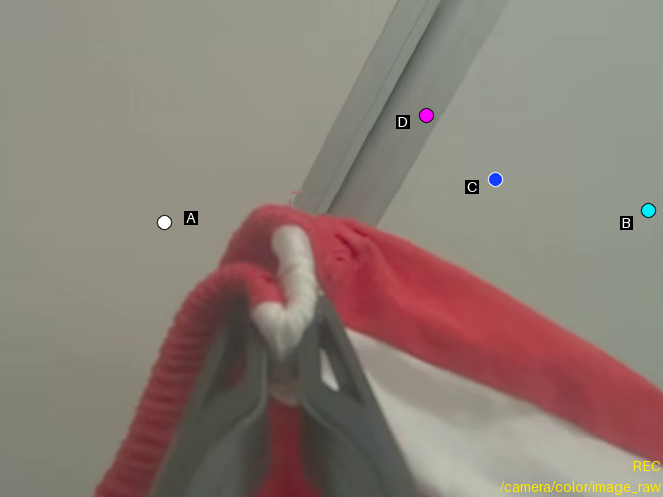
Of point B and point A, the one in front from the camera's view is point A.
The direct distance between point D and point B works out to 10.1in.
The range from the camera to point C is 18.1in.
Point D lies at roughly 16.2in from the camera.
